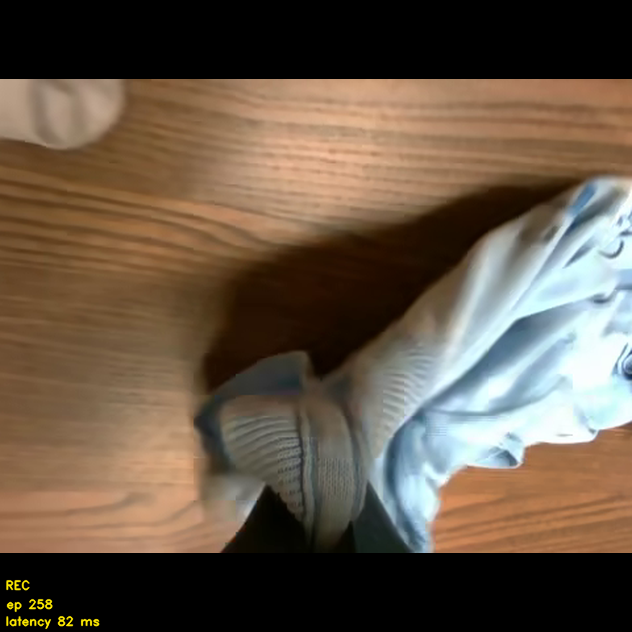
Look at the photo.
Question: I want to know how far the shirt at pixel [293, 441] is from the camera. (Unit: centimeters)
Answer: 8.5 cm

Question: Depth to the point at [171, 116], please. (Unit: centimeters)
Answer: 18.4 cm

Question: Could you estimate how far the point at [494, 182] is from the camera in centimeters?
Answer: 22.5 cm

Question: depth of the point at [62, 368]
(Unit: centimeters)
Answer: 20.9 cm

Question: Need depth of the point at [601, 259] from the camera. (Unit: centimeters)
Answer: 23.5 cm

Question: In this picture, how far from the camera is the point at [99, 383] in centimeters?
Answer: 21.6 cm

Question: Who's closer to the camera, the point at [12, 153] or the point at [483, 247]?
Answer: the point at [12, 153]

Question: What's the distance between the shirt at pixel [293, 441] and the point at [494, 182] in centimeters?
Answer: 19.7 cm

